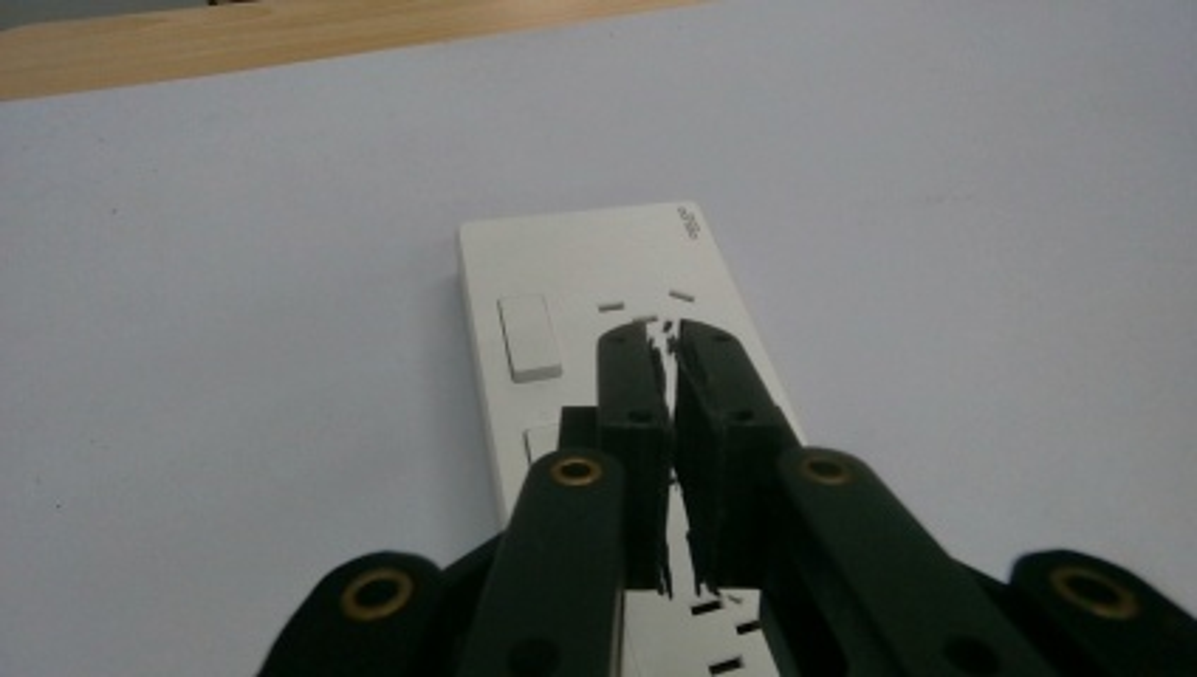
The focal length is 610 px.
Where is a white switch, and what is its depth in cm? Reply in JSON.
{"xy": [526, 337], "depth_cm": 17.6}
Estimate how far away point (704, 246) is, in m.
0.205
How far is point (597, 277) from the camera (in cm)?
19.3
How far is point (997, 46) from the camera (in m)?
0.362
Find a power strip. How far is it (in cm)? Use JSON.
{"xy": [594, 283], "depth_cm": 19.2}
